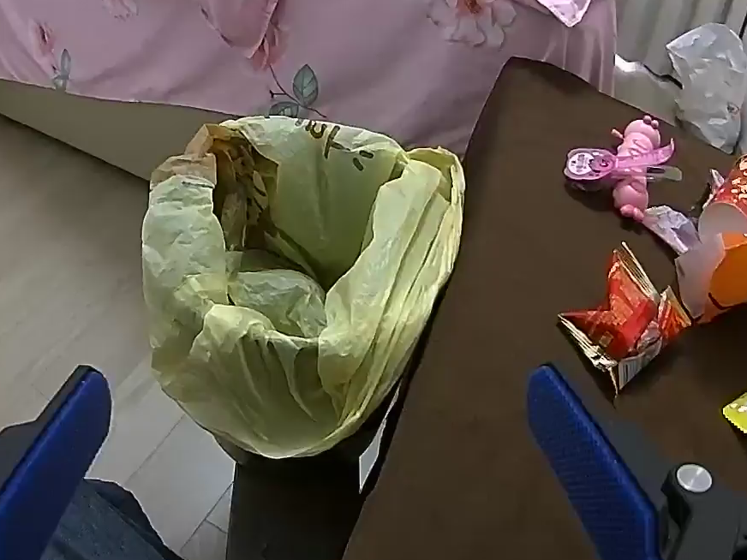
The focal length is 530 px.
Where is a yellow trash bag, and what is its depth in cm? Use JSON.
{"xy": [300, 248], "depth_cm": 44.4}
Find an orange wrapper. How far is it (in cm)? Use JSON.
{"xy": [618, 337], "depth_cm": 25.1}
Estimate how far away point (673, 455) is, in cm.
22.4
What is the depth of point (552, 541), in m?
0.194
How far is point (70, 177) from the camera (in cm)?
117.8
